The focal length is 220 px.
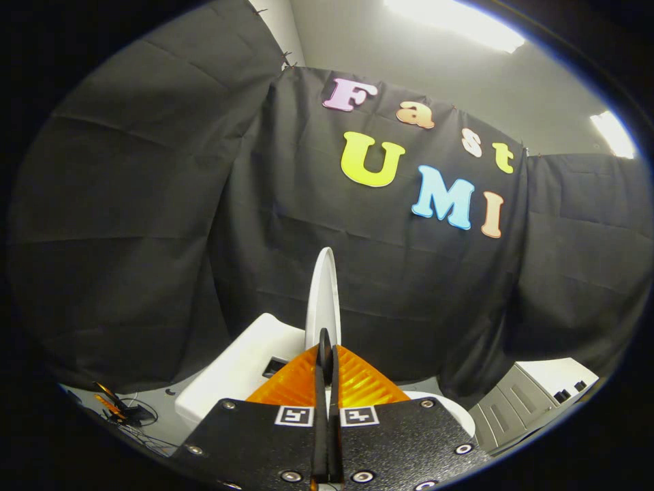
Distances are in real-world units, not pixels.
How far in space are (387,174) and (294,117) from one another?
59.8 centimetres

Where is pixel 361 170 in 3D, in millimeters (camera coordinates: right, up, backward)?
(164, 417, -1021)

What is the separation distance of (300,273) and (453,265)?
0.785m

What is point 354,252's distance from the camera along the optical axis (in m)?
1.007

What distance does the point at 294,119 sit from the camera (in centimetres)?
98.2

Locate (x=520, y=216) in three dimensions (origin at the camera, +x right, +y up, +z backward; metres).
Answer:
(1.241, 0.235, -1.026)

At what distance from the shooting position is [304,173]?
98.8 cm

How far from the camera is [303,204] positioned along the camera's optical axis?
98.8 centimetres

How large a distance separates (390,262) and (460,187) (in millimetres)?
642

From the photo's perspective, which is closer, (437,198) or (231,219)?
(231,219)

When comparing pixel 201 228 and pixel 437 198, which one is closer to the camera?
pixel 201 228

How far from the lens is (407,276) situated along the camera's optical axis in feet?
3.343

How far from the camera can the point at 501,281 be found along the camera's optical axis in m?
1.044

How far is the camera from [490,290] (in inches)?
41.77

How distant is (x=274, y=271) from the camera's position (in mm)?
974

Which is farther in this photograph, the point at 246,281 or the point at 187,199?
the point at 246,281

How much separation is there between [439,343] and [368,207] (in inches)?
37.93
